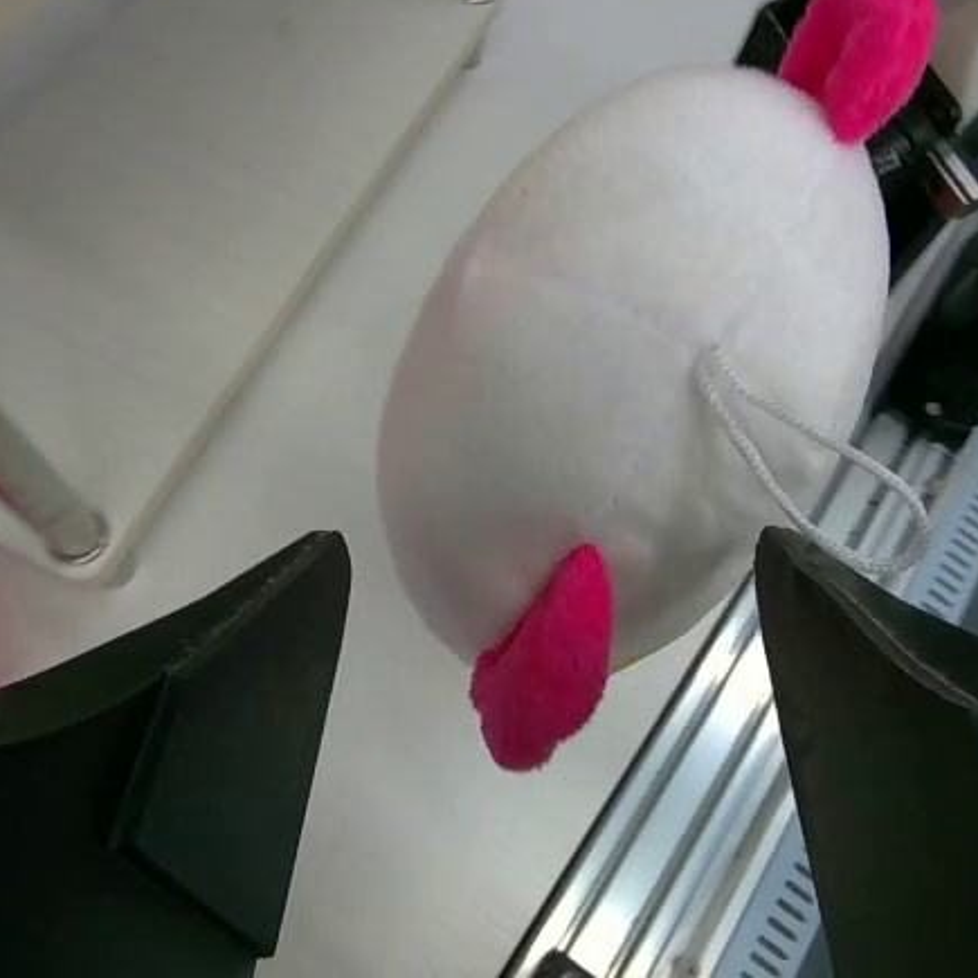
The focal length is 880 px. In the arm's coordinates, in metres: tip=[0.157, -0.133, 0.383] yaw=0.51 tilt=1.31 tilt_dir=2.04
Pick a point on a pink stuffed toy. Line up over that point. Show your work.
Pink stuffed toy: pixel (632, 372)
Going straight down, the gripper lands at: (547, 552)
Gap right in the image: about 0.009 m
Gap up in the image: about 0.021 m
Image right, in the arm's axes = (cos(yaw), sin(yaw)) = (cos(0.51), sin(0.51)) = (0.873, 0.488)
Image up, in the arm's axes = (-sin(yaw), cos(yaw)) = (-0.488, 0.873)
Move = gap right * image right + gap up * image up = 0.009 * (0.873, 0.488) + 0.021 * (-0.488, 0.873) = (-0.002, 0.023) m
New position = tip + move = (0.157, -0.133) + (-0.002, 0.023) = (0.155, -0.110) m
Distance to move = sqrt((-0.002)^2 + 0.023^2) = 0.023 m
Lined up already (within 0.02 m)? 0.023 >= 0.02, so no
